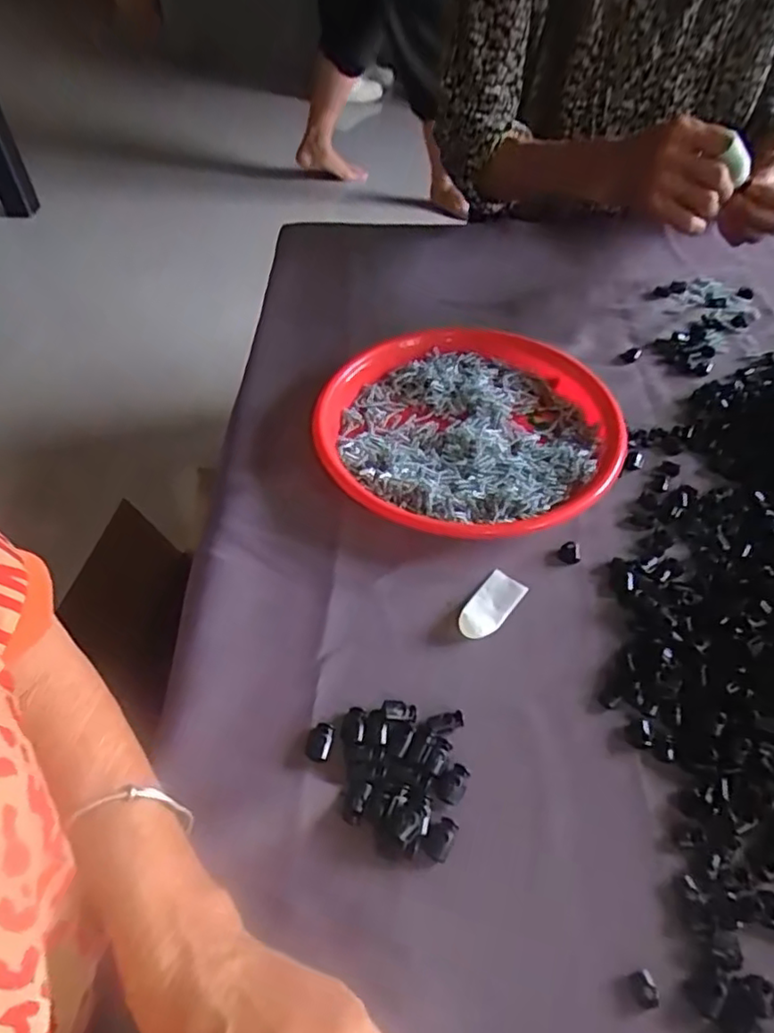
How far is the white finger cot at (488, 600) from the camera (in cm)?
42.0
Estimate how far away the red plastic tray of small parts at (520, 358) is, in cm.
50.9
